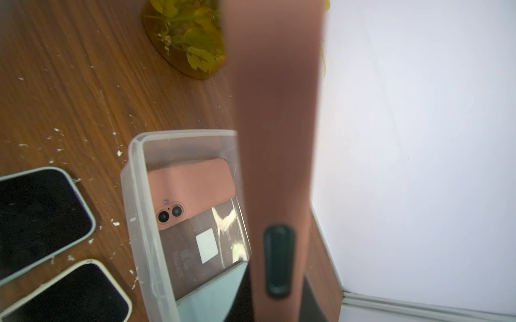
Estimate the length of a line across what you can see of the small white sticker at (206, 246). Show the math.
Real size ~ 4.4 cm
Edge pixels: (203, 232), (210, 258)
Size in the image = sqrt((210 - 203)**2 + (258 - 232)**2) = 27 px
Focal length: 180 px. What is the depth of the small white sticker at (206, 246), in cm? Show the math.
Depth = focal length * real size / size in the image = 180 * 4.4 / 27 = 29.3 cm
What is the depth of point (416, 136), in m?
0.418
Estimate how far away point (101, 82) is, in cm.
25.3
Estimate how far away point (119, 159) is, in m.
0.245
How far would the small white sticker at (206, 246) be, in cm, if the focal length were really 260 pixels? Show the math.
Depth = focal length * real size / size in the image = 260 * 4.4 / 27 = 42.4 cm
